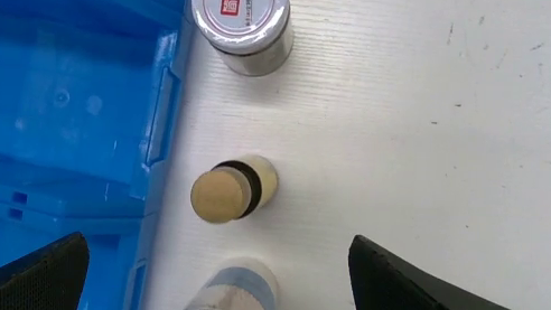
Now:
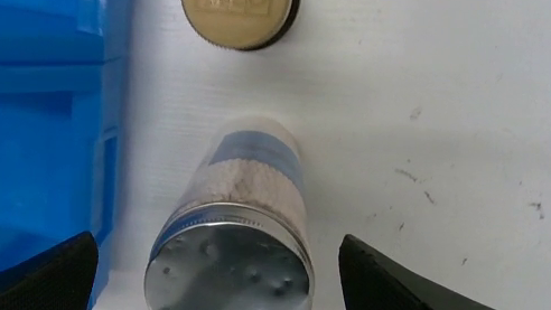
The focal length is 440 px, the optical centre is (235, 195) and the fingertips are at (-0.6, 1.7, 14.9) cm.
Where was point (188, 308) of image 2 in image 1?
out of view
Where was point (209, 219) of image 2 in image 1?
out of view
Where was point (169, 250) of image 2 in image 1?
out of view
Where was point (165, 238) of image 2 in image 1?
out of view
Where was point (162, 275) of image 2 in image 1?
out of view
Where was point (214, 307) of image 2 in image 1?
out of view
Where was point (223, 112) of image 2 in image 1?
[223, 252]
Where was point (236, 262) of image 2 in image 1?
out of view
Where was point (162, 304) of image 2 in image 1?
out of view
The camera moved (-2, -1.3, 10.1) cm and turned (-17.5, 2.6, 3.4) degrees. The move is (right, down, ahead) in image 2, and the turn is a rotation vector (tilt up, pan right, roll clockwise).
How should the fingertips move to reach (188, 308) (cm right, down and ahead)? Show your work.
Same point in image 1: out of view, so can't triangulate
Depth ≈ 14.8 cm
Right of the camera = (x - centre x) * depth / focal length = (188 - 235) * 14.8 / 440 = -1.6 cm
Down from the camera = (y - centre y) * depth / focal length = (308 - 195) * 14.8 / 440 = 3.8 cm
Offset = (right, down, depth) - fingertips = (-1.6, 3.8, 14.8) - (-0.6, 1.7, 14.9) = (-1.0, 2.1, -0.1) cm
Between the fingers? maybe
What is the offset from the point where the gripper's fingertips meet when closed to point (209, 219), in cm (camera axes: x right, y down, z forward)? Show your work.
Same point in image 1: out of view, so can't triangulate
Depth ≈ 13.8 cm
Right of the camera = (x - centre x) * depth / focal length = (209 - 235) * 13.8 / 440 = -0.8 cm
Down from the camera = (y - centre y) * depth / focal length = (219 - 195) * 13.8 / 440 = 0.8 cm
Offset = (right, down, depth) - fingertips = (-0.8, 0.8, 13.8) - (-0.6, 1.7, 14.9) = (-0.2, -0.9, -1.1) cm
Between the fingers? maybe
